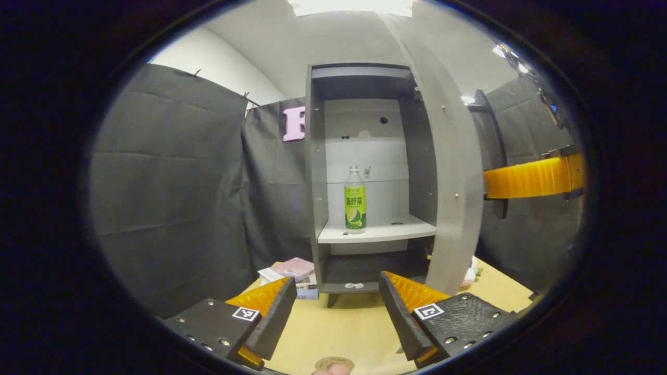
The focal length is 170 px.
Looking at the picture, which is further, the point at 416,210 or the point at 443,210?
the point at 416,210

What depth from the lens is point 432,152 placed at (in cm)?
43.7

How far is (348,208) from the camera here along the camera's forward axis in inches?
19.21

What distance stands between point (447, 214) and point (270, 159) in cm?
109.4

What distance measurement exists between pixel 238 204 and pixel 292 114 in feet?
2.823

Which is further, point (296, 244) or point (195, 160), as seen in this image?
point (296, 244)

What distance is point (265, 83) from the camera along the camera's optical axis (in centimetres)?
179.5

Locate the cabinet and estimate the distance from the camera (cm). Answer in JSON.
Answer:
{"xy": [312, 172], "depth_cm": 44.9}

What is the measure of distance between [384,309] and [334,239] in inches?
15.17

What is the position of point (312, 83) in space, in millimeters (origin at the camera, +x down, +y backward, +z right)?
(-408, -451, -67)

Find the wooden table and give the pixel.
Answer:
(344, 328)

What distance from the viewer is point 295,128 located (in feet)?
3.742

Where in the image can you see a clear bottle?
[354,200]

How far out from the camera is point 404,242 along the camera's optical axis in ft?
2.299

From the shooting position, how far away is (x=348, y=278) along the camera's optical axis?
513 millimetres

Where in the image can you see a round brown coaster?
(330, 361)

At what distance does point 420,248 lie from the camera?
531 mm

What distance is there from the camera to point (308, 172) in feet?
1.428

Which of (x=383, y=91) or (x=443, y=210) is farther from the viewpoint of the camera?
(x=383, y=91)

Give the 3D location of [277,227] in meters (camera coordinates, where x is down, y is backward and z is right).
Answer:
(0.291, -1.053, -0.368)

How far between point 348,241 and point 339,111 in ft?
2.102
